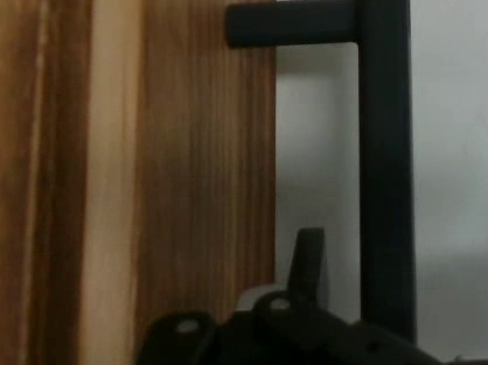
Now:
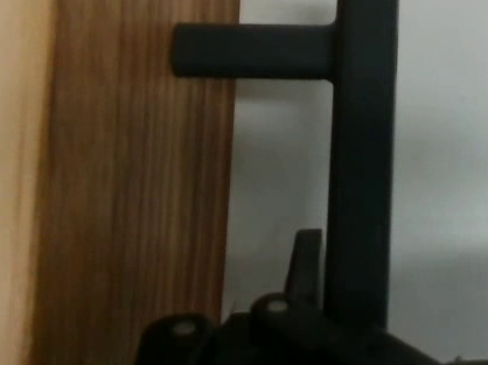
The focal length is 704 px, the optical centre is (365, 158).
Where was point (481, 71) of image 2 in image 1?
out of view
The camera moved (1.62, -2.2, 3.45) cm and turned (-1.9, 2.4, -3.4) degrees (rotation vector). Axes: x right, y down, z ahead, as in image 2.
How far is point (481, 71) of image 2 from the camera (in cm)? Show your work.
Match in image 1: out of view, so can't triangulate
Depth by eye ~ 22.0 cm
